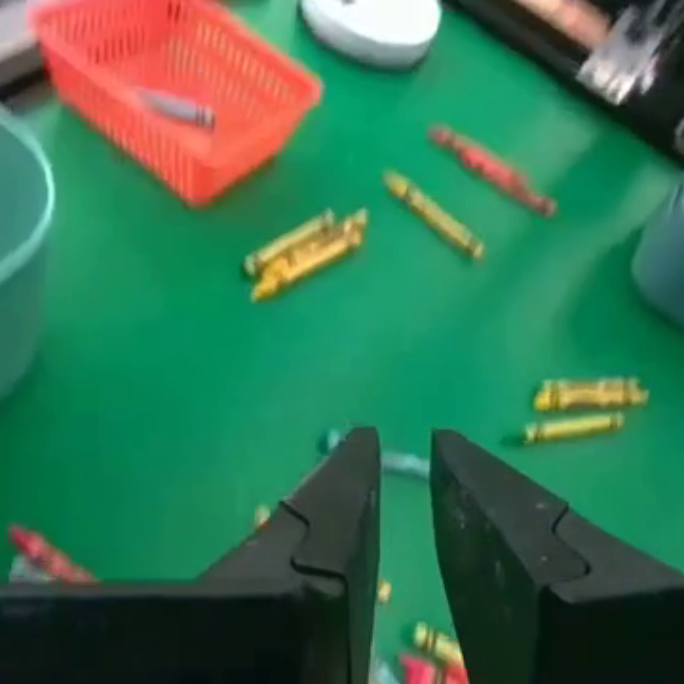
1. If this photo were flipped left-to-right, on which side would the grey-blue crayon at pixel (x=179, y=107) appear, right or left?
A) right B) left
A
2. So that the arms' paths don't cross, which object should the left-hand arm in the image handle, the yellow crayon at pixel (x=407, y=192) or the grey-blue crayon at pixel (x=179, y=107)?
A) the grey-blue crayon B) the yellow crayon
A
